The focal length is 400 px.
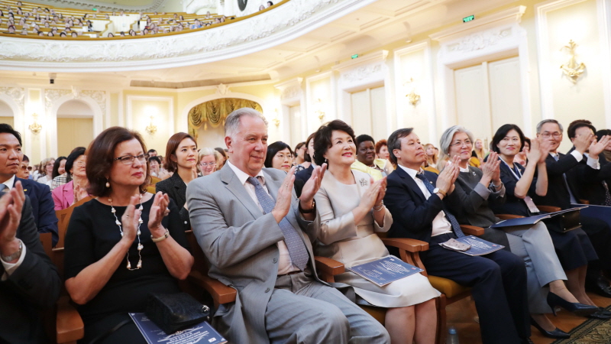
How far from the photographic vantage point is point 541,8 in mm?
6074

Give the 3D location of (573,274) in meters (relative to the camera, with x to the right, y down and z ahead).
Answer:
(1.90, 0.73, 2.85)

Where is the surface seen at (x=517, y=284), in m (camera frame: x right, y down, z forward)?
(1.24, 0.66, 2.35)

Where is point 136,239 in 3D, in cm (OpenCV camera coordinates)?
(-71, 29, 169)

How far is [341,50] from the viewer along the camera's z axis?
9.27 metres

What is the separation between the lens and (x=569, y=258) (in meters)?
2.84

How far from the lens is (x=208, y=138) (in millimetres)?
13633

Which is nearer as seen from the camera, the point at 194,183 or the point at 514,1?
the point at 194,183

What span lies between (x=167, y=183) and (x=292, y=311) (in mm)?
1874

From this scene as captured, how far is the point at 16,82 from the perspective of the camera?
1096 centimetres

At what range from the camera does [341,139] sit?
2.38 metres

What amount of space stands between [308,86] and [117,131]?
894 centimetres

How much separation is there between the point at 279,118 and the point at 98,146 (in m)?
9.98

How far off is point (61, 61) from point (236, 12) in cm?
506

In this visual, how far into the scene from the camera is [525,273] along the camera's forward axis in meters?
2.38

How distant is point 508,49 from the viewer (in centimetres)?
654

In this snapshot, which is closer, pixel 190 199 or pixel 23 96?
pixel 190 199

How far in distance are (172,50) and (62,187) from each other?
7558 millimetres

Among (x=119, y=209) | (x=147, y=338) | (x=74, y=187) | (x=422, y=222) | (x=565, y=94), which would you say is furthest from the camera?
(x=565, y=94)

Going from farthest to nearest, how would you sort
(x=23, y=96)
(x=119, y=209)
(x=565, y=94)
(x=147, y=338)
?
(x=23, y=96) → (x=565, y=94) → (x=119, y=209) → (x=147, y=338)

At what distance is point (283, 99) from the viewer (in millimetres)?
11406

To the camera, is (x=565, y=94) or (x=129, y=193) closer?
(x=129, y=193)

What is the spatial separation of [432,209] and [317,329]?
115 centimetres
